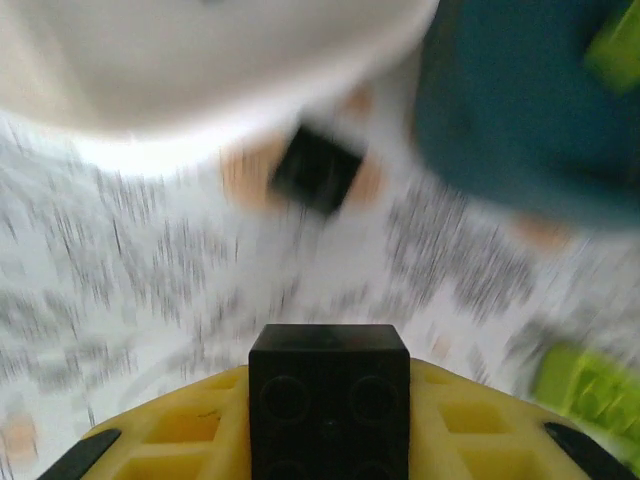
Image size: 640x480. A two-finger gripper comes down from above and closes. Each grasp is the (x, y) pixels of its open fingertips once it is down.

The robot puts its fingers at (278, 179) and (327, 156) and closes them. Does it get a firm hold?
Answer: No

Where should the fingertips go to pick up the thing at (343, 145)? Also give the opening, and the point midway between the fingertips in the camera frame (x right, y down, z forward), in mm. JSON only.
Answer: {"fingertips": [[255, 149], [363, 207]], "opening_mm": 54, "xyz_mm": [-6, -27, 174]}

